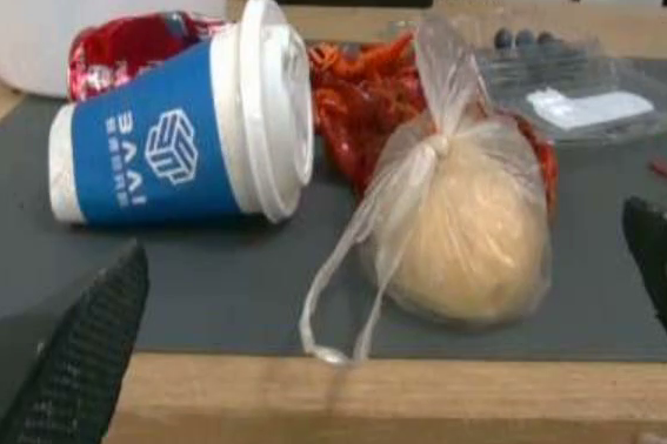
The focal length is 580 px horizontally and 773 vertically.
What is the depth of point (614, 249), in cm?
31.4
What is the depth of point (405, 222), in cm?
25.2
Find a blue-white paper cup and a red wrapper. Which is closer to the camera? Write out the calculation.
Blue-white paper cup: pixel (206, 138), depth ≈ 27.2 cm
Red wrapper: pixel (117, 49), depth ≈ 35.4 cm
Compare the depths: 27.2 < 35.4
Answer: blue-white paper cup
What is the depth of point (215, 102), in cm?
27.0
